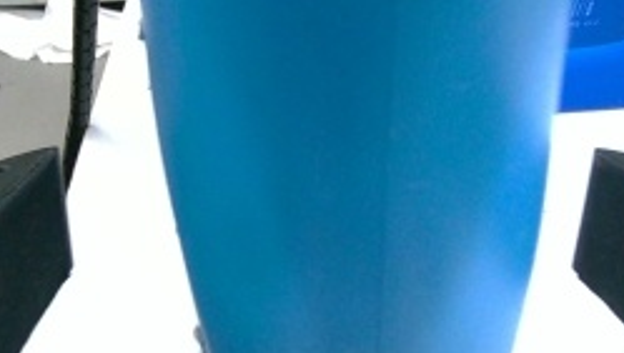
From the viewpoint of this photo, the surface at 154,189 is 10.7 inches away.
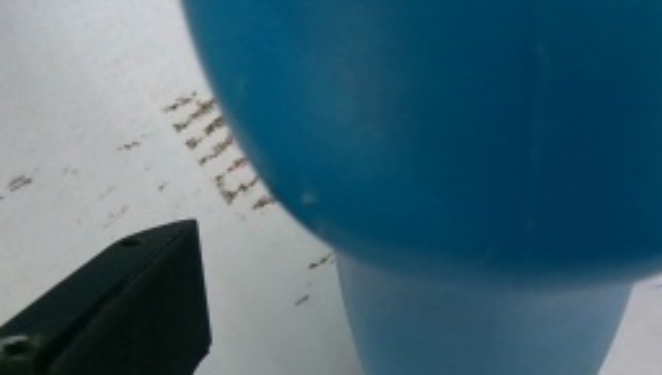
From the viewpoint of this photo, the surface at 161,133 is 9.5 inches away.
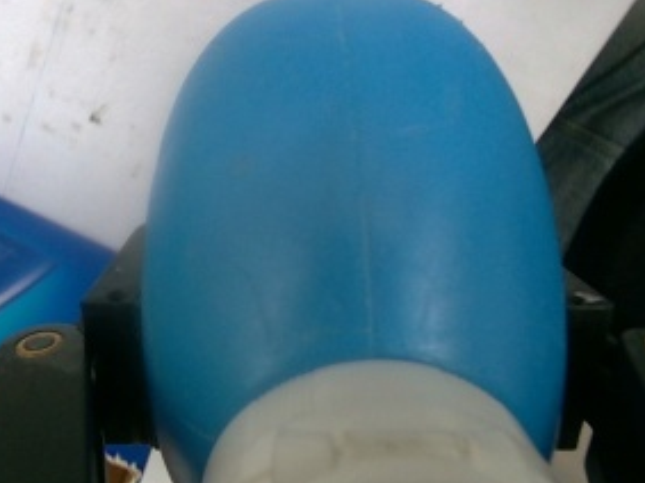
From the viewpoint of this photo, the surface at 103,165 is 12.3 inches away.
